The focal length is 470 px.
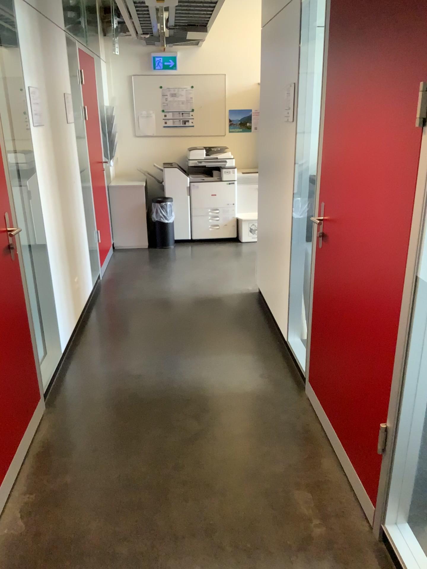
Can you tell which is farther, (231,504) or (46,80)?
(46,80)

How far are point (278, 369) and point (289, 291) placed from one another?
51 centimetres

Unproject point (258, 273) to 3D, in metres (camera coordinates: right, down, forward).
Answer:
(0.40, -0.04, 4.20)

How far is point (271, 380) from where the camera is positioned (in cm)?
292

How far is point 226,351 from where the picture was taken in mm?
3264

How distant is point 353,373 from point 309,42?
5.58ft

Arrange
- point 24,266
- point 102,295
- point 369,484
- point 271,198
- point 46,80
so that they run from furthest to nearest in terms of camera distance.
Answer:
1. point 102,295
2. point 271,198
3. point 46,80
4. point 24,266
5. point 369,484

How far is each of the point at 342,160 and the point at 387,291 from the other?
67 cm

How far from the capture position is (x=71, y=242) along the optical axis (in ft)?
11.2

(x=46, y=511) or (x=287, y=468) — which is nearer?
(x=46, y=511)

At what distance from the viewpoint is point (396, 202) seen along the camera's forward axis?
155cm

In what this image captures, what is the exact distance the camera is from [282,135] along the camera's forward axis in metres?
2.97

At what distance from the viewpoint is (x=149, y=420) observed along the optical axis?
254 centimetres

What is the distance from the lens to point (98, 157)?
4625 mm

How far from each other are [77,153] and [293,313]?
230 centimetres

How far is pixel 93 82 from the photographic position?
178 inches

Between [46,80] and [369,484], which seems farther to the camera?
[46,80]

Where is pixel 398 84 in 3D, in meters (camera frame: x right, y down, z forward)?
(0.58, -0.60, 1.48)

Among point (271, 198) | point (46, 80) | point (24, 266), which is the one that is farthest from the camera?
point (271, 198)

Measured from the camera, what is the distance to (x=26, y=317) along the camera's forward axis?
2.33 metres

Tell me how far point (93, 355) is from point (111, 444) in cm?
98

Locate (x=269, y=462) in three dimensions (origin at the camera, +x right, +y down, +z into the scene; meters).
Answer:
(0.26, 0.86, 2.22)

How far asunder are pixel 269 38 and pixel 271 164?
780mm
